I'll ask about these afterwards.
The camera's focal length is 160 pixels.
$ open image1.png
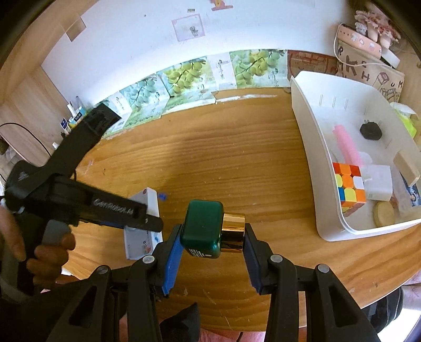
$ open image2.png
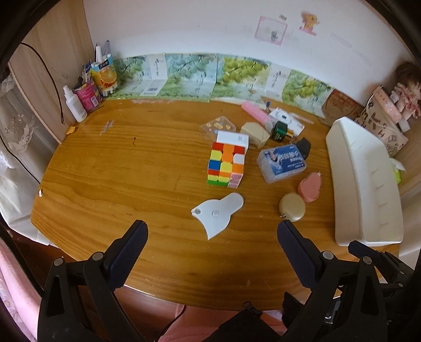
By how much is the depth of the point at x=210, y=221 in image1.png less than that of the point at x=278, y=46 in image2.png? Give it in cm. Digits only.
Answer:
18.5
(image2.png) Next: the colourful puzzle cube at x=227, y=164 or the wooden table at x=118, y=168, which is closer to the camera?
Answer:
colourful puzzle cube
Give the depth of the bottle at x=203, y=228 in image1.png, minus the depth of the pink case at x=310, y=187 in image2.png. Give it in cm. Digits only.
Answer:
-17.1
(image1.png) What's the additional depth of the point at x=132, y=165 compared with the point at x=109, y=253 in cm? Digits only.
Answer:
8.7
